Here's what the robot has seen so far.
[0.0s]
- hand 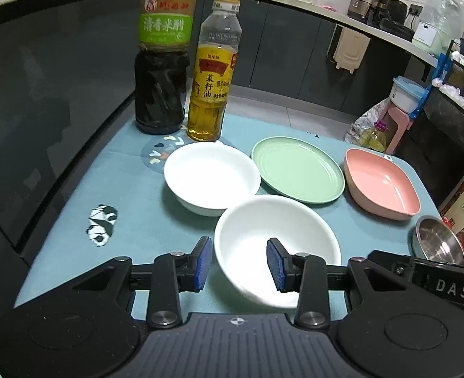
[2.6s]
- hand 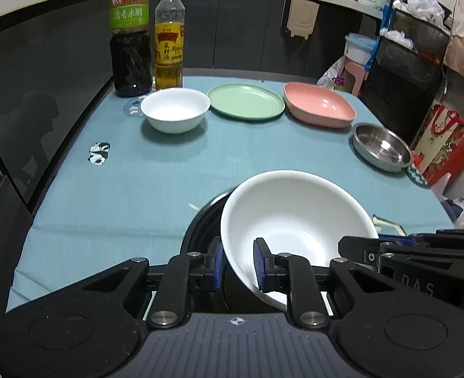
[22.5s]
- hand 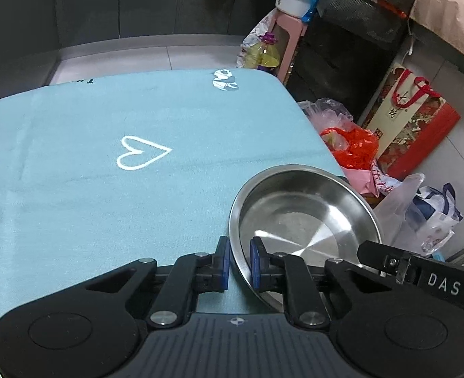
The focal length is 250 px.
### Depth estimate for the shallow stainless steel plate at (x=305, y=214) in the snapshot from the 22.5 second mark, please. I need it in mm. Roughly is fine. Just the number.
206

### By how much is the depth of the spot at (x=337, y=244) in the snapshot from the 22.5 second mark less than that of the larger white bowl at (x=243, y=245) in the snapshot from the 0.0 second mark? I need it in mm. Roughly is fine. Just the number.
56

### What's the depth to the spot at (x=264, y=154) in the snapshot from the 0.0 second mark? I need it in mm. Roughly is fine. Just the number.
381

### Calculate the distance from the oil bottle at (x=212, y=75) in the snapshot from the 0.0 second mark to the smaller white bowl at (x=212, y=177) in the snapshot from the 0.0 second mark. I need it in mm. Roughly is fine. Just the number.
135

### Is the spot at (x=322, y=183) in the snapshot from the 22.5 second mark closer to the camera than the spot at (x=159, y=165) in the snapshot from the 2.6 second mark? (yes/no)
Yes

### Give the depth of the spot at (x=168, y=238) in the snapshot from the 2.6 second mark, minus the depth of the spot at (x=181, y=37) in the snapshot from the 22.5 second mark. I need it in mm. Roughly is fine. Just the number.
-1122

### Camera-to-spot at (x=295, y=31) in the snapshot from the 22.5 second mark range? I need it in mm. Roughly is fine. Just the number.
906

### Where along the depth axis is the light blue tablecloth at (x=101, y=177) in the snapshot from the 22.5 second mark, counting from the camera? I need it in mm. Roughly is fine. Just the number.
195

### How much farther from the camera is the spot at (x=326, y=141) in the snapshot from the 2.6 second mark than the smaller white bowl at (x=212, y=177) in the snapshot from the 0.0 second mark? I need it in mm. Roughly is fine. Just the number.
98

